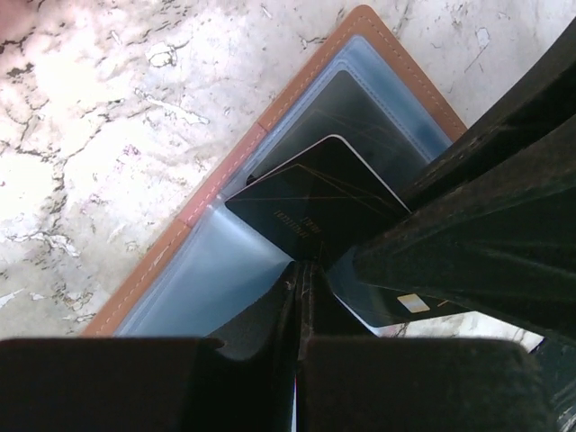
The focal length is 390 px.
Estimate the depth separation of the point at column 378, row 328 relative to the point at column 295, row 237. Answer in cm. That's about 3.4 cm.
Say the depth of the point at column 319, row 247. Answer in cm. I'd say 13.3 cm.
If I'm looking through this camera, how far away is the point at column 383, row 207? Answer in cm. Its depth is about 10.8 cm.
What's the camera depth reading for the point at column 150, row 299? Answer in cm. 14.0 cm or so.
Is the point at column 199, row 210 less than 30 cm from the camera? yes
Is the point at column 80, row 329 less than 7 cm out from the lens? no
